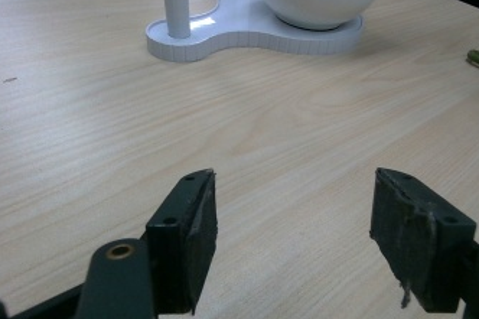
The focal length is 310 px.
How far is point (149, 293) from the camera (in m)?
0.055
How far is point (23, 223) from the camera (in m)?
0.152
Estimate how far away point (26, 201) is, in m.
0.160
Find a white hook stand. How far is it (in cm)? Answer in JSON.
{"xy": [243, 25], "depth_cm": 30.7}
